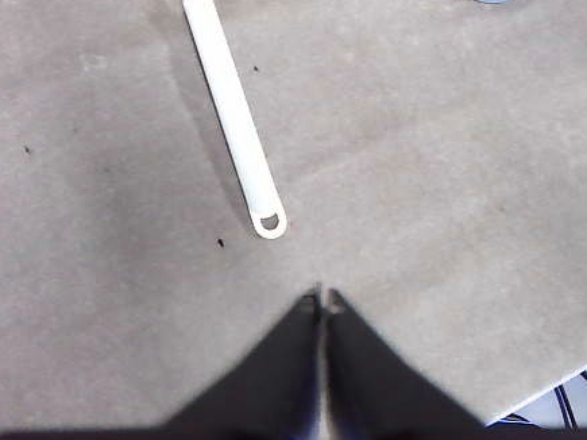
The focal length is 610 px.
Estimate the camera's range to the long cup brush at (219, 64). (in inches) Roughly is fine. Just the number.
15
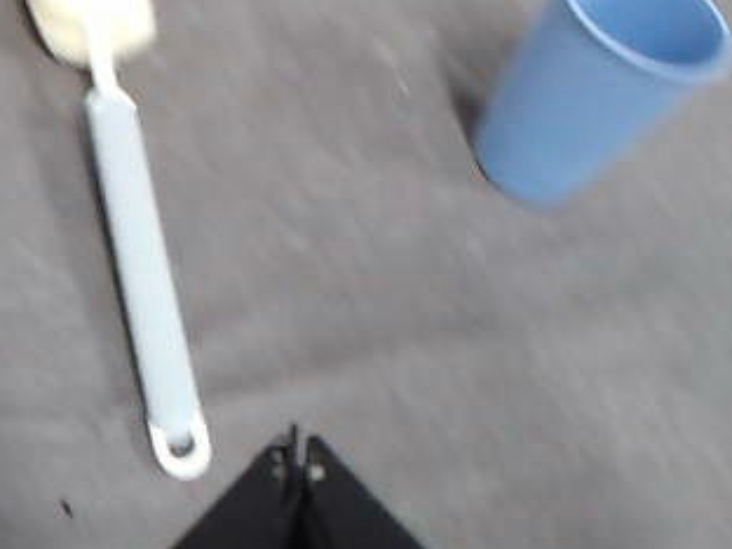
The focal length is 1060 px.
Estimate the camera's range to the brush at (127, 195). (in inches) Roughly is fine. Just the number.
16
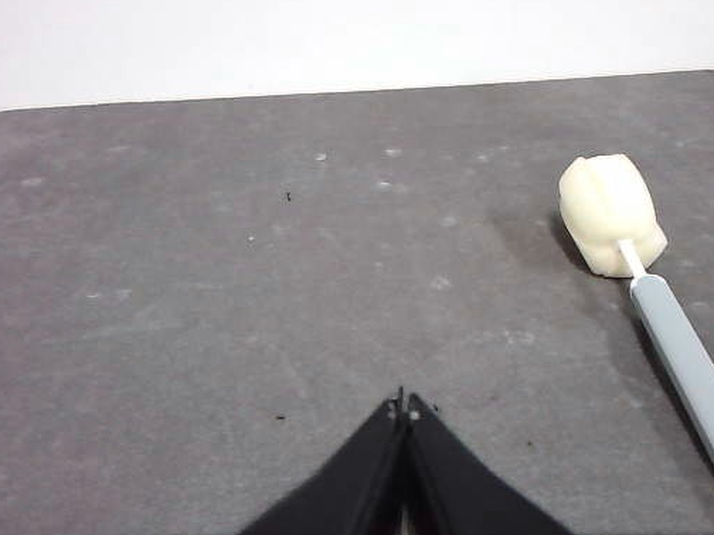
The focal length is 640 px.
Estimate the camera's range to the cup brush at (676, 341). (in inches) Roughly is fine. Just the number.
12
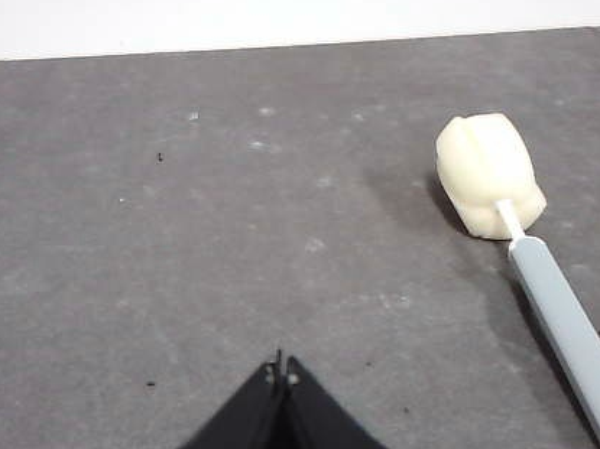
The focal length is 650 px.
Estimate the camera's range to pixel (418, 228). (in inches) Roughly is fine. Just the number.
16
